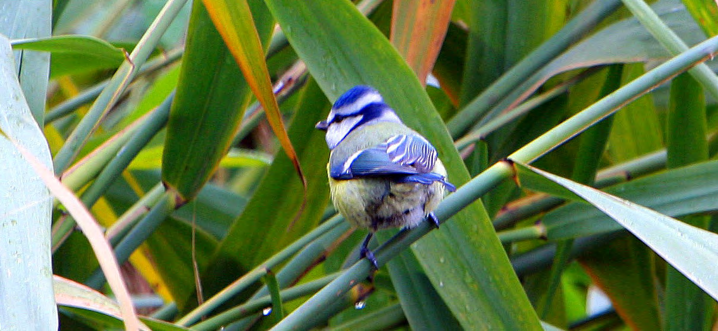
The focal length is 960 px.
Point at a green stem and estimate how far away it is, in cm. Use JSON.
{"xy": [257, 272], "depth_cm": 46.5}
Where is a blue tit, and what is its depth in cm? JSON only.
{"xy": [380, 166], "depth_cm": 43.1}
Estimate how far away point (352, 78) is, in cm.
46.3
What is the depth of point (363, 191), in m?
0.457
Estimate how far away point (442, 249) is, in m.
0.432
